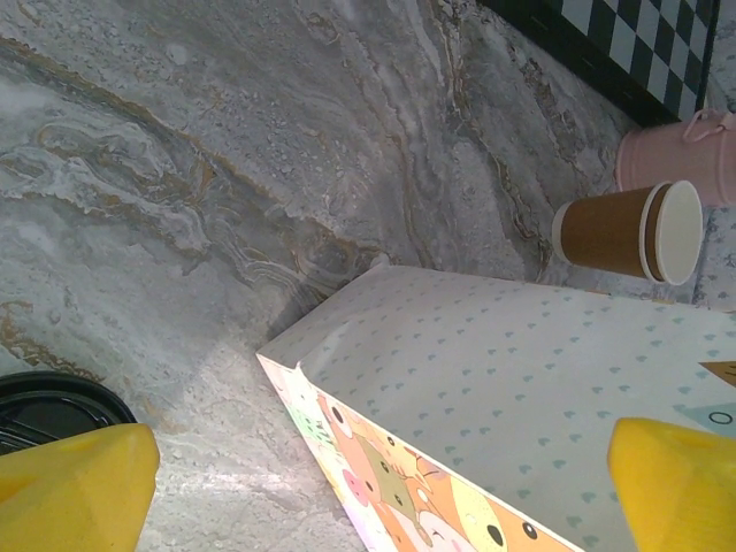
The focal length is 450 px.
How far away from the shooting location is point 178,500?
0.843 feet

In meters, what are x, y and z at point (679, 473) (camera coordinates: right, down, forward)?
(0.050, 0.032, 0.073)

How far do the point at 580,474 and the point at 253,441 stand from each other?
0.691 ft

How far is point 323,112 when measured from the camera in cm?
28.9

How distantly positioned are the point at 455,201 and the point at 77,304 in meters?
0.27

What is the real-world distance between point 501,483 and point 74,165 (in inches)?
9.03

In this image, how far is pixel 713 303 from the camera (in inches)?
28.72

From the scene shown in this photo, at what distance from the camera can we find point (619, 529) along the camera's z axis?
0.354 ft

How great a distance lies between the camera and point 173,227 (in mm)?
242

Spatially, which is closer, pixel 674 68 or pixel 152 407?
pixel 152 407

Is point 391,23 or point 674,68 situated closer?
point 391,23

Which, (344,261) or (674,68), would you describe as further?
(674,68)

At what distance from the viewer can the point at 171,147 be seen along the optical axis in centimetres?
23.9

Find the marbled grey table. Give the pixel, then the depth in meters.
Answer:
[231, 173], 0.258 meters

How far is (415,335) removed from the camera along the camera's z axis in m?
0.21

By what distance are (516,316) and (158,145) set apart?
0.20m

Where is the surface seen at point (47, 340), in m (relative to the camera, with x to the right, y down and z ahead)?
(-0.156, 0.031, 0.214)

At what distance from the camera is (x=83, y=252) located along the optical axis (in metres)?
0.22
